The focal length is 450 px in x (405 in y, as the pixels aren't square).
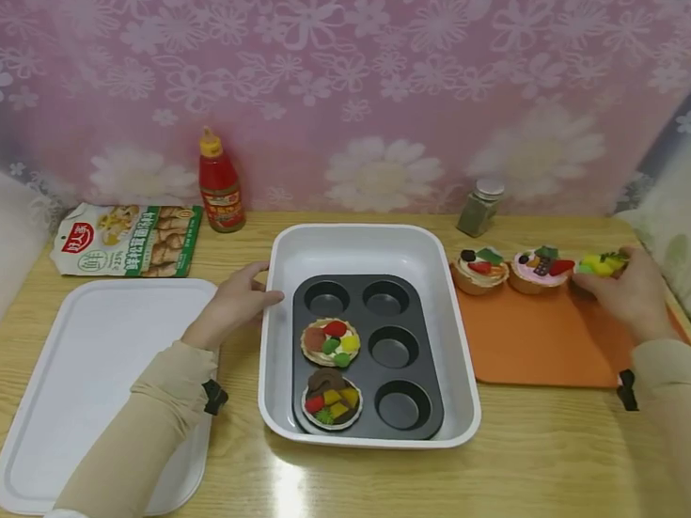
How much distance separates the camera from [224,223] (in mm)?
754

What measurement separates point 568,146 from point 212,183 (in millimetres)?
534

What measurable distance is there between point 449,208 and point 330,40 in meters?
0.40

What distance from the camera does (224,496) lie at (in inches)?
19.88

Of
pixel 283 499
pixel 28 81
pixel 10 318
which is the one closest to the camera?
pixel 283 499

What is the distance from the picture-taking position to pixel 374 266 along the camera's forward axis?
0.69 m

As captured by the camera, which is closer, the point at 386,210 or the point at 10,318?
the point at 10,318

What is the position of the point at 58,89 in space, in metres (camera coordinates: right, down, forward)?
(-0.393, -0.260, 0.570)

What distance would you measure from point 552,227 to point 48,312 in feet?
2.78

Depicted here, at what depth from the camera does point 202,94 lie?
1.926ft

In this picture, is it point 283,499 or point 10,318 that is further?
point 10,318

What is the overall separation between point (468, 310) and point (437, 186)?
231 mm

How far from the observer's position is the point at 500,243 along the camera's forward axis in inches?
31.74

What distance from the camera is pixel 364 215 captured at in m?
0.84

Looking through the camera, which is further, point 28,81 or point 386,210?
point 386,210

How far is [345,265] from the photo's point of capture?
27.11 inches

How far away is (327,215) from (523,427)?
0.47 metres

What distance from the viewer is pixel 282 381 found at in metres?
0.58

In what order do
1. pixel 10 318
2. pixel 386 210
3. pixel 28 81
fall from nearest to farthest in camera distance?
pixel 28 81, pixel 10 318, pixel 386 210

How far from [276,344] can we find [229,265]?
198 millimetres

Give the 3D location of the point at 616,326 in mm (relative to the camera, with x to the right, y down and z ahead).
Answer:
(373, 105, 692)

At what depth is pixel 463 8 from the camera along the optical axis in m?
0.52

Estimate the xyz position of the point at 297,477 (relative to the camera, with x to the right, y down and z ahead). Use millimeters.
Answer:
(-57, 279, 522)
